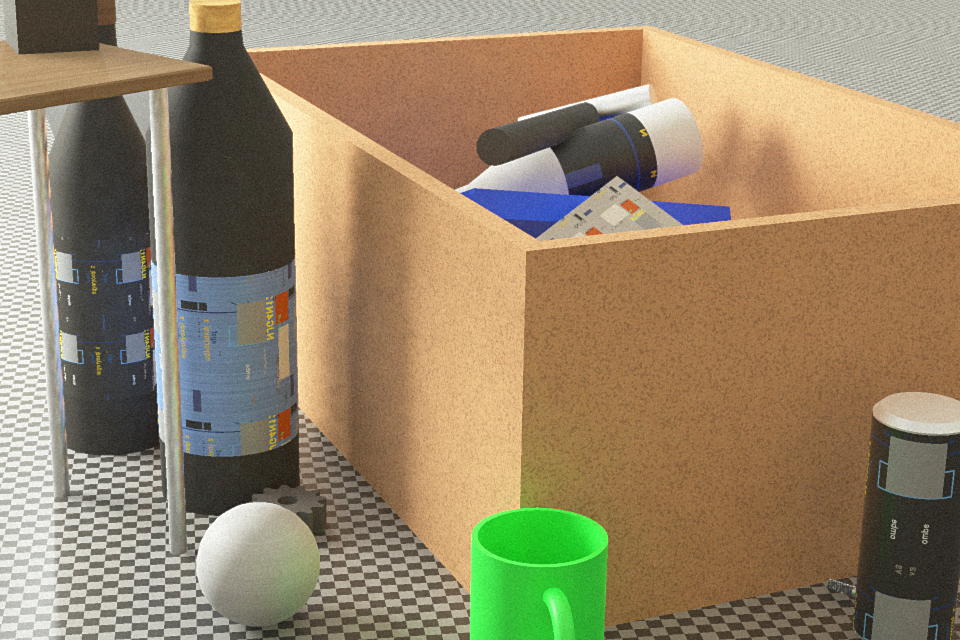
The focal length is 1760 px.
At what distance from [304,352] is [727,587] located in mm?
384

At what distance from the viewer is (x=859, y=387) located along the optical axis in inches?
38.81

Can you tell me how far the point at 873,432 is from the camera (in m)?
0.917

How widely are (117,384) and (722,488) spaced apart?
0.425 meters

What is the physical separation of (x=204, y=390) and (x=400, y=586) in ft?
0.572

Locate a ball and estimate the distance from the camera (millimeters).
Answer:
[258,564], 924 millimeters

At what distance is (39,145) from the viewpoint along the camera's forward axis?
1.043 meters

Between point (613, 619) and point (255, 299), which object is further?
point (255, 299)

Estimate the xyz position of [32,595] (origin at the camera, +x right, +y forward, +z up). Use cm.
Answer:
(-25.2, 98.9, -15.5)

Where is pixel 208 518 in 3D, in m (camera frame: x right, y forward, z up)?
(-0.168, 1.089, -0.123)

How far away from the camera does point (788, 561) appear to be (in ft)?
3.291

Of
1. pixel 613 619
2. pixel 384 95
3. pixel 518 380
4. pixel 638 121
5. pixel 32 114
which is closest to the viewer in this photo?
pixel 518 380

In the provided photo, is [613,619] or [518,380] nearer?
[518,380]

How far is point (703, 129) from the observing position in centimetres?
145.6

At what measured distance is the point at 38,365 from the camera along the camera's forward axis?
4.407 feet

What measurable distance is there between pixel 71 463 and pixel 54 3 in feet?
1.078

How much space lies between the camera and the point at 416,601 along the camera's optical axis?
38.95 inches

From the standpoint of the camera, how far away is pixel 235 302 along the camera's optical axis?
1.050 meters

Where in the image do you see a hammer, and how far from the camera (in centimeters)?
[556,125], 126.6 centimeters
